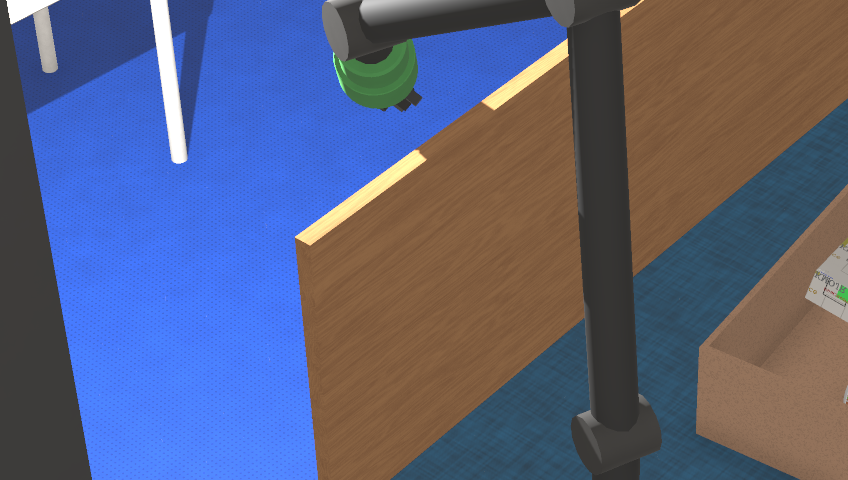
- Find the distance between pixel (703, 402) and the camera. Round it.
- Roughly 8 feet from the viewpoint.
- Find the distance between pixel (806, 363) and the camera. Round it.
- Roughly 9 feet from the viewpoint.
- Find the distance between pixel (245, 97) and the camera. Round it.
- Roughly 15 feet from the viewpoint.
